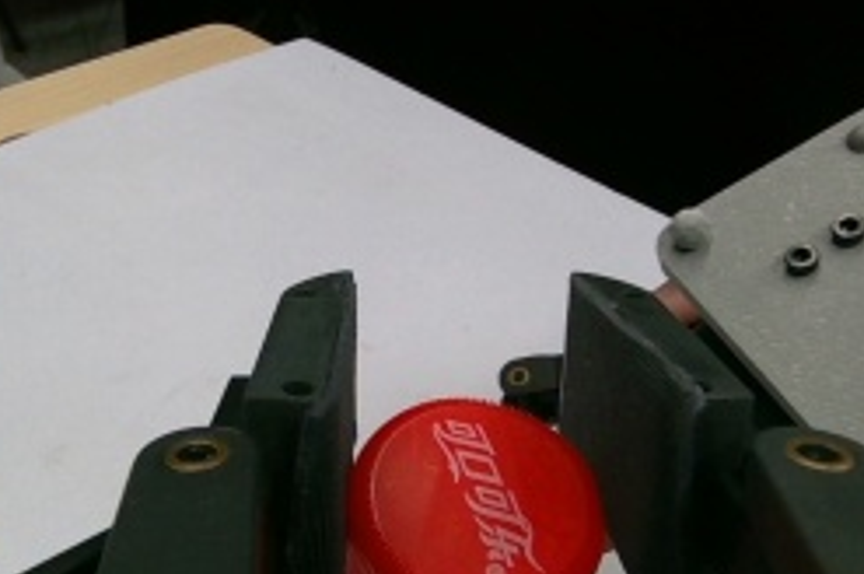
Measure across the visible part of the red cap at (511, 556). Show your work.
Physical size ≈ 3.0 cm
Opposite edges: (348, 556), (599, 556)
Size in pixels = 599 − 348 = 251 px
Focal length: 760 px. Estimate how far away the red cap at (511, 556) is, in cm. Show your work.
Depth = focal length × physical size ÷ size in pixels = 760 × 3.0 ÷ 251 = 9.1 cm
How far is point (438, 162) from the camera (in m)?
0.521
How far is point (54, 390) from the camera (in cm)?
34.2
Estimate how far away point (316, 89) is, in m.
0.566
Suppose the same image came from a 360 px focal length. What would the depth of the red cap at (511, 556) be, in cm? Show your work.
Depth = focal length × physical size ÷ size in pixels = 360 × 3.0 ÷ 251 = 4.3 cm
